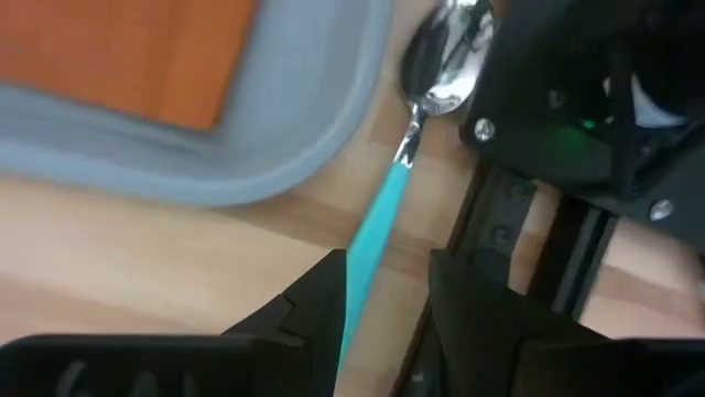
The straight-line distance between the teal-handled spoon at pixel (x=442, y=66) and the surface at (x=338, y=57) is 49 millimetres.
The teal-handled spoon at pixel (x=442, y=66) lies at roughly 169 millimetres from the camera.
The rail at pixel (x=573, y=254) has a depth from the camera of 183 millimetres.
